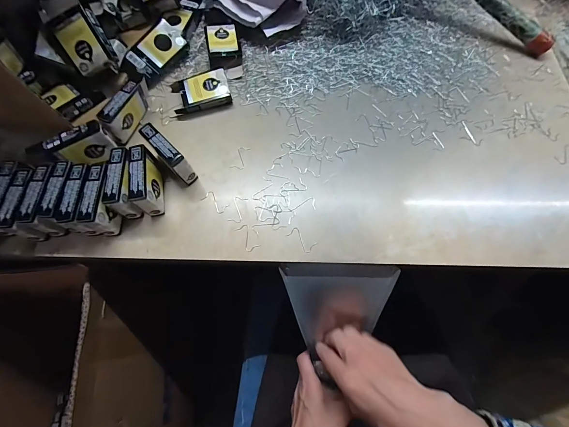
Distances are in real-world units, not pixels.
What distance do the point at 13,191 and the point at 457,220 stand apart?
532 mm

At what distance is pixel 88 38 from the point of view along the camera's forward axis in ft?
1.238

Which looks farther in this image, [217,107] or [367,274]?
[217,107]

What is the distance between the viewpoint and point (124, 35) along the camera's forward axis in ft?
1.610

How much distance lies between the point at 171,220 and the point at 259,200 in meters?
0.117

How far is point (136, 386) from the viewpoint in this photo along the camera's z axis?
0.464 meters

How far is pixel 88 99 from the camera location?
16.21 inches

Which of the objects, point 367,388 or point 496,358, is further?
point 496,358

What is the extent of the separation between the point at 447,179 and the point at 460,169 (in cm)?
2.5

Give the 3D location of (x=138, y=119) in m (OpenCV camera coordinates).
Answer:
(-0.214, -0.137, 0.416)

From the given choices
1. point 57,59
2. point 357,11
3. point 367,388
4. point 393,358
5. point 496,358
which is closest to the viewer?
point 367,388

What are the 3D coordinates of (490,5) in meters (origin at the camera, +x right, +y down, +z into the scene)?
(0.318, -0.322, 0.438)

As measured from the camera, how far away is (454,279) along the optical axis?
914mm

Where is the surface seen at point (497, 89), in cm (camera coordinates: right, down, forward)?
(32.6, -19.0, 43.5)

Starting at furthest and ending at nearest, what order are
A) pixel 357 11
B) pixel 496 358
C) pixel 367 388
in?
pixel 496 358
pixel 357 11
pixel 367 388

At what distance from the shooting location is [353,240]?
1.158 feet

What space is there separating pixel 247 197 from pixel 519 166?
37.2cm

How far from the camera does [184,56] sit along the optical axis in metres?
0.471

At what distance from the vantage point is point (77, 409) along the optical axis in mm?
339

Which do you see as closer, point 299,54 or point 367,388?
point 367,388

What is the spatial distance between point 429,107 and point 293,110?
0.204 meters

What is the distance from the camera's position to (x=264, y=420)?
44.7 cm

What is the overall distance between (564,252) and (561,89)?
26.8cm
